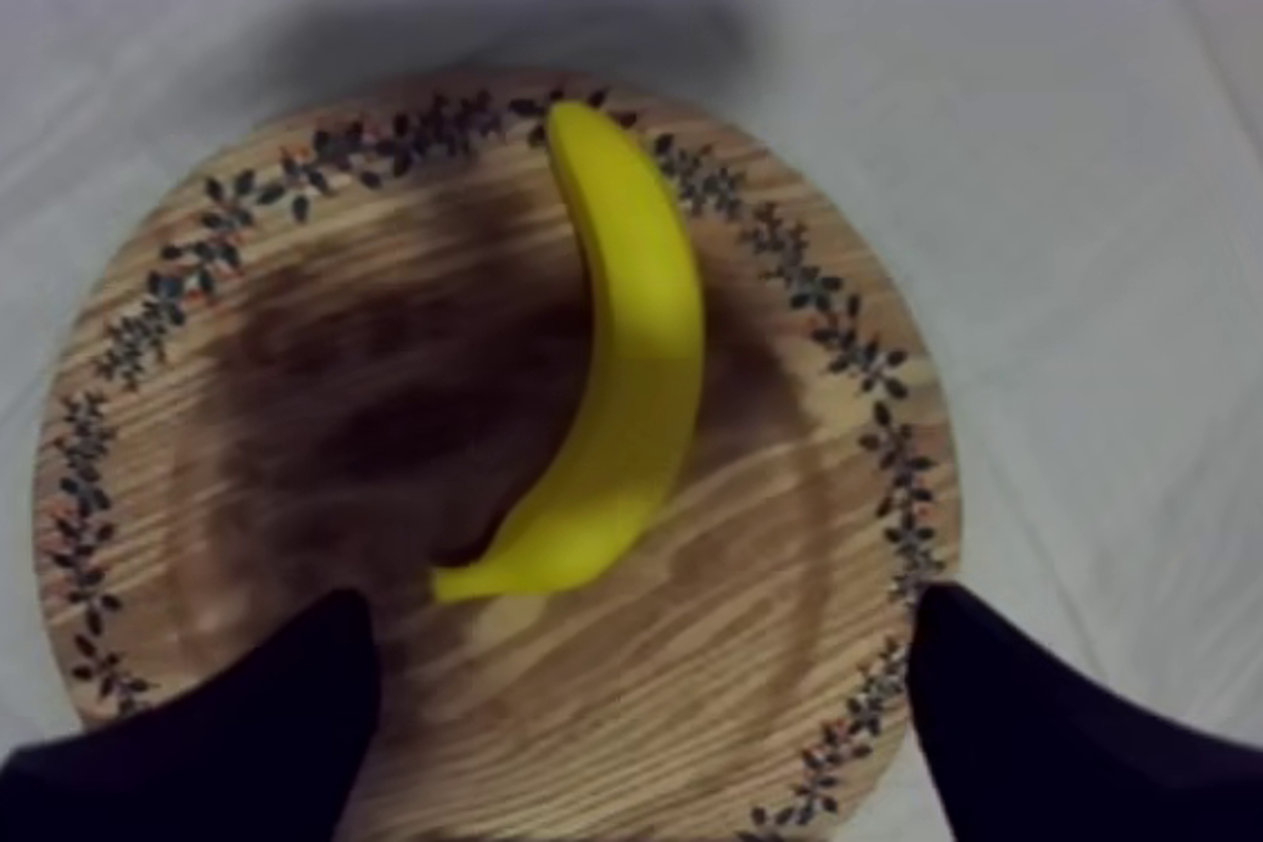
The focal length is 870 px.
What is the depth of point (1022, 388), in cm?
29.9
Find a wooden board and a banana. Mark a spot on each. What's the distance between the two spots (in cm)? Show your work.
Wooden board: pixel (281, 426), depth ≈ 24.1 cm
Banana: pixel (623, 359), depth ≈ 23.0 cm
Gap across the image ≈ 10.6 cm
Depth gap = 24.1 - 23.0 = 1.1 cm
Distance = √(gap across the image² + depth gap²) = √(10.6² + 1.1²) = 10.7 cm
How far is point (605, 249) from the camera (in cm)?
22.5
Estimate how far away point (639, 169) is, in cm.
22.5
